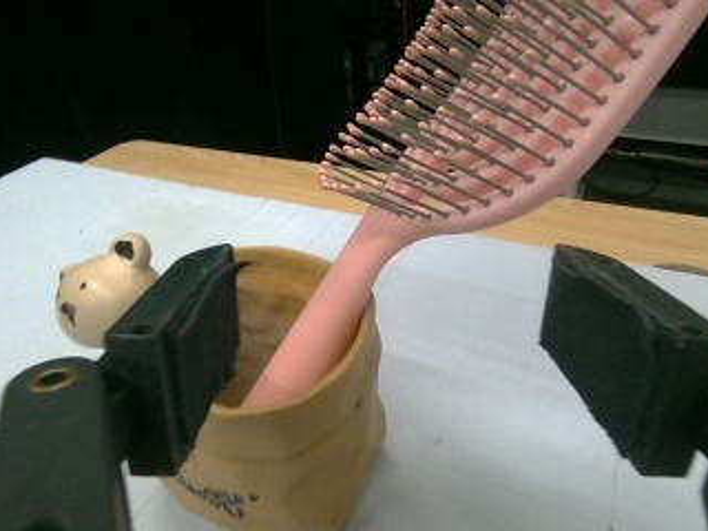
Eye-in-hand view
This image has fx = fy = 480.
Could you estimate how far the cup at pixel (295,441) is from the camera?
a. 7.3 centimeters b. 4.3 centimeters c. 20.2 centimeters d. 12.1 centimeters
d
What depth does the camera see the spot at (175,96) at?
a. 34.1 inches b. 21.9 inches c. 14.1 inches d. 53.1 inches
d
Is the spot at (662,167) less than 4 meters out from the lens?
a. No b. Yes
b
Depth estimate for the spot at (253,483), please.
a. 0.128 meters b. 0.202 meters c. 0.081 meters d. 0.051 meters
a
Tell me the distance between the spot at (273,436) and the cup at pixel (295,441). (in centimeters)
0.6 centimeters
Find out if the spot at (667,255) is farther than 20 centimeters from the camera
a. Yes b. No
a
